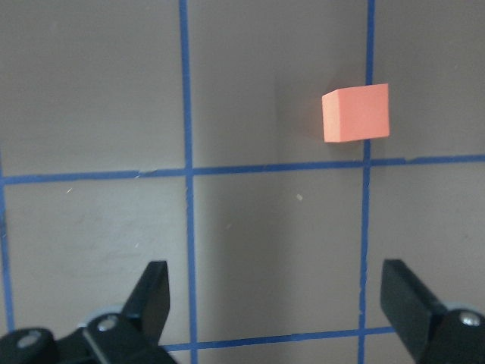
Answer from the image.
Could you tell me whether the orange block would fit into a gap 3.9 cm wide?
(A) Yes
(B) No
(B)
